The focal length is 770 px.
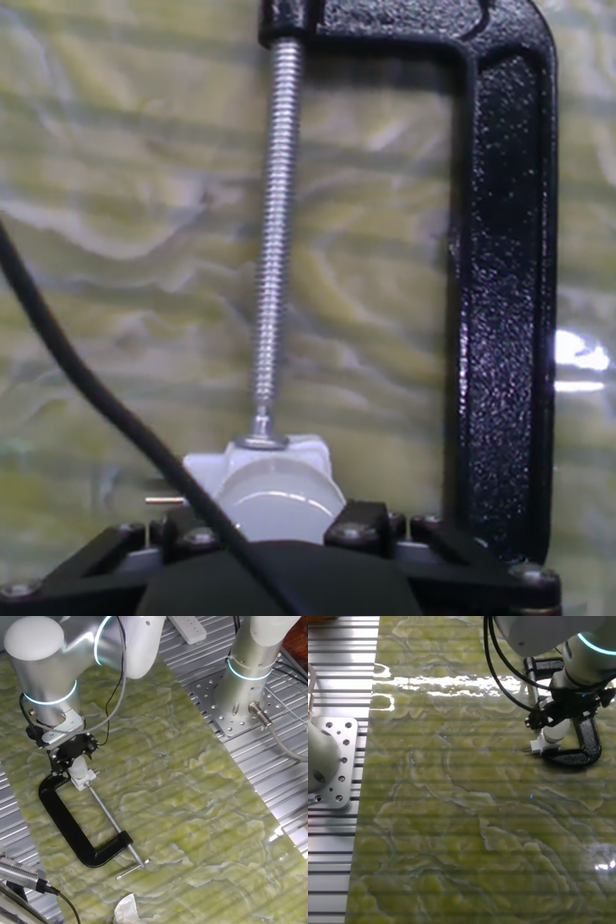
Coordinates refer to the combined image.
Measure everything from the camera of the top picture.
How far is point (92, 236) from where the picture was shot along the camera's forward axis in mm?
343

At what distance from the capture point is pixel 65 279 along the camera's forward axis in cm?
34.2

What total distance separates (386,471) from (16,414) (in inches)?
6.50

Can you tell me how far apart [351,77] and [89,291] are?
152mm

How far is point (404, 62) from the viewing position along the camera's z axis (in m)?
0.350

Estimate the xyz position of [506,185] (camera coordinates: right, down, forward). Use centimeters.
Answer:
(8.6, -5.3, 33.6)

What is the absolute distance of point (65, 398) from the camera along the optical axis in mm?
340

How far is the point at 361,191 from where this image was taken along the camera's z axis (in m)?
0.347

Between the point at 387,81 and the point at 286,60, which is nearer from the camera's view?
the point at 286,60

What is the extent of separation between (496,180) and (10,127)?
0.217 m

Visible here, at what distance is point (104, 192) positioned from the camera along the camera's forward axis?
13.56 inches

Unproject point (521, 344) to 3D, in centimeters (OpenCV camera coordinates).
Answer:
(9.1, 1.6, 33.4)

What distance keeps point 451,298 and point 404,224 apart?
39mm

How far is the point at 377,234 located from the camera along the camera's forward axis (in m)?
0.347

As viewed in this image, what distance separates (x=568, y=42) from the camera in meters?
0.353

